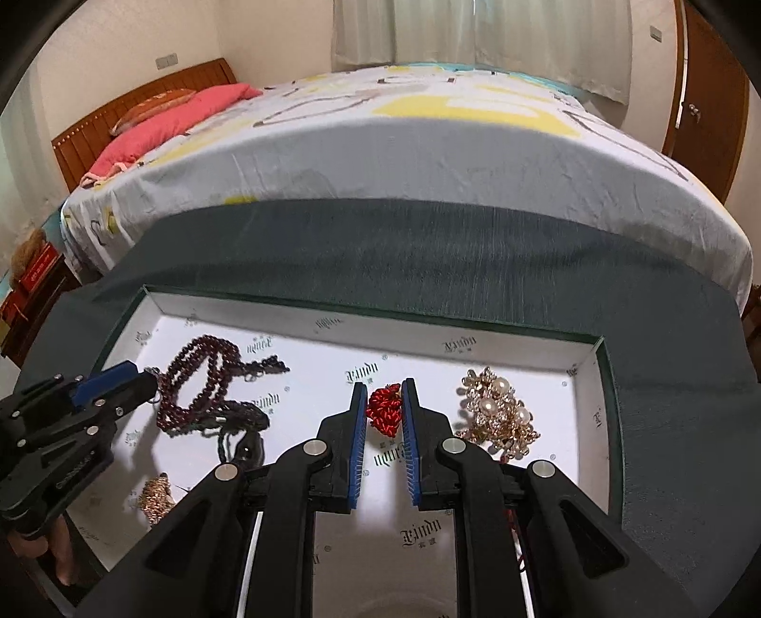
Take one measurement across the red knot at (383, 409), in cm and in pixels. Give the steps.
Physical size ≈ 2.2 cm
Edges: (383, 435), (384, 386)
Apparent size = √((384 − 383)² + (435 − 386)²) = 49 px
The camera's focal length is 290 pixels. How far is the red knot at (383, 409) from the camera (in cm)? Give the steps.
Depth = focal length × physical size / apparent size = 290 × 2.2 / 49 = 13.0 cm
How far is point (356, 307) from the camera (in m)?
0.151
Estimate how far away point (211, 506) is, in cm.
4.7
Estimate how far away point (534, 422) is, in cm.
13.1
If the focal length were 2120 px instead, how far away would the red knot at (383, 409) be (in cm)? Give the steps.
Depth = focal length × physical size / apparent size = 2120 × 2.2 / 49 = 95.2 cm
